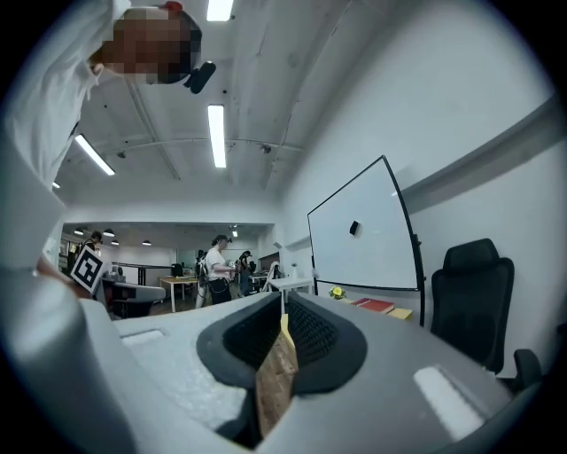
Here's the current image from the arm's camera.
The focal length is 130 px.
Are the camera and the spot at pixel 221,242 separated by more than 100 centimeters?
yes
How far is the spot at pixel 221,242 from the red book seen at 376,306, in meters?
approx 2.625 meters
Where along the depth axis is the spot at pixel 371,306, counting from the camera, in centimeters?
Roughly 64.8 centimeters from the viewpoint.
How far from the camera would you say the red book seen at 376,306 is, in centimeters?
Maybe 62.6 centimeters.
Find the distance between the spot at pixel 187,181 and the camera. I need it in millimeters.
That's 3293 millimeters.
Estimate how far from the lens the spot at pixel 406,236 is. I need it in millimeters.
Looks like 651 millimeters.
